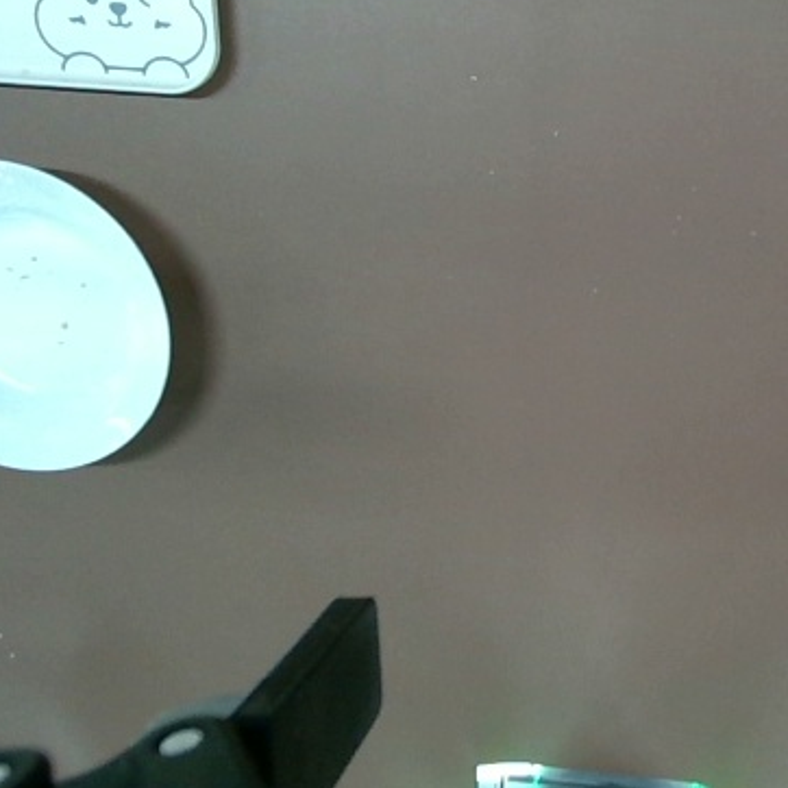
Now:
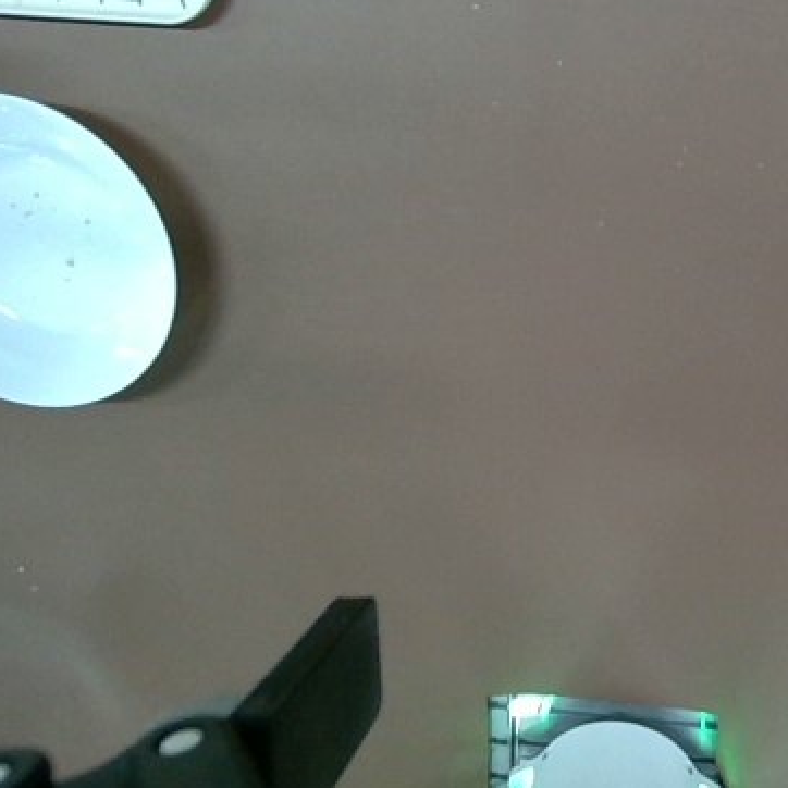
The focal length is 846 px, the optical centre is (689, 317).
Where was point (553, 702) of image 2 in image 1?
[543, 772]
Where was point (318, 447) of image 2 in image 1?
[309, 511]
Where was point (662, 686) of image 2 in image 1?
[654, 755]
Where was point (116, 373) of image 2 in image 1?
[107, 436]
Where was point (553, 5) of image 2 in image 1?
[551, 77]
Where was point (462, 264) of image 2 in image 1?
[457, 329]
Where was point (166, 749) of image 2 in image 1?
on the gripper
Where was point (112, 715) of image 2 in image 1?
hidden
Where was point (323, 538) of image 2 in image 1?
[311, 603]
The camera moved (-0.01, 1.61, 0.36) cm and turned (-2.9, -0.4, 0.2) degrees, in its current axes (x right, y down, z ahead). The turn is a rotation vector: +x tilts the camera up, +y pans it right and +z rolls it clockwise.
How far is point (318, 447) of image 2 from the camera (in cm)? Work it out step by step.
Same point in image 1: (309, 511)
Lens distortion: small
Corrected for the turn = (309, 511) rotated by (2.9, 0.4, -0.2) degrees = (321, 467)
Disparity in y = 467 - 447 = 20 px
Pixels from centre = 467 - 317 = 150 px
Depth = (focal length * move down - pixels from centre * move ahead) / disparity = (846 * 1.61 - 150 * 0.36) / 20 = (1362.06 - 54) / 20 = 1308.06 / 20 = 65.4 cm
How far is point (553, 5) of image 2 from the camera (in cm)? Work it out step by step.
Same point in image 1: (551, 77)
Lens distortion: small
Corrected for the turn = (551, 77) rotated by (2.9, 0.4, -0.2) degrees = (554, 31)
Disparity in y = 31 - 5 = 26 px
Pixels from centre = 31 - 317 = -286 px
Depth = (focal length * move down - pixels from centre * move ahead) / disparity = (846 * 1.61 - (-286) * 0.36) / 26 = (1362.06 - (-102.96)) / 26 = 1465.02 / 26 = 56.3 cm
